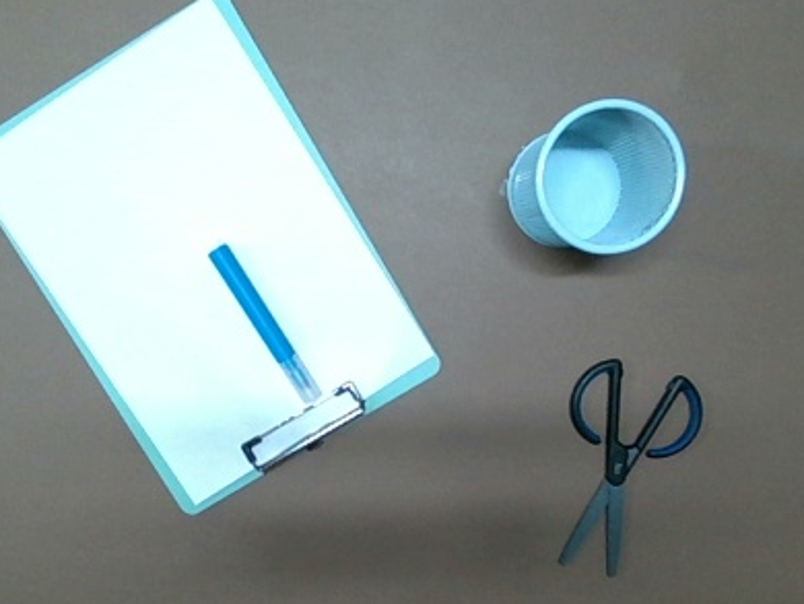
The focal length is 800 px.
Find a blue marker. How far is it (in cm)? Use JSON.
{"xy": [258, 318], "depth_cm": 56.4}
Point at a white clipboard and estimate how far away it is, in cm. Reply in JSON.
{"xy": [135, 198], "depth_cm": 56.7}
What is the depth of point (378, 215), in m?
0.571
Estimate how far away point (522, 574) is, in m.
0.608
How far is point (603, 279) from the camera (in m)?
0.577
